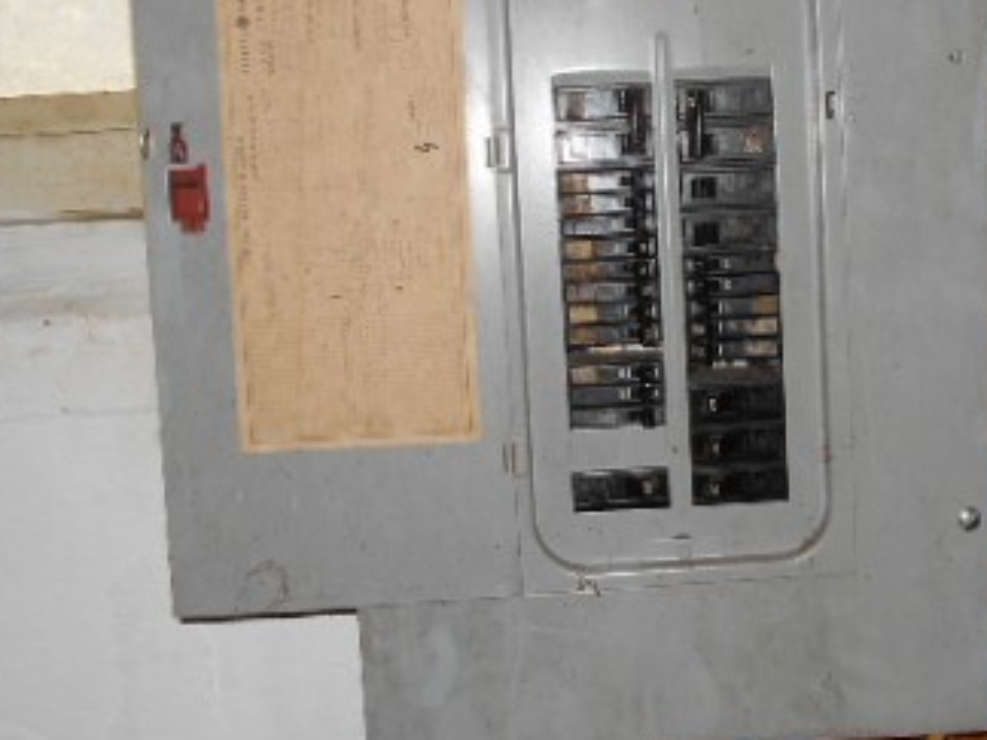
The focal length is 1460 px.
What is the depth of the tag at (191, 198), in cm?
85.2
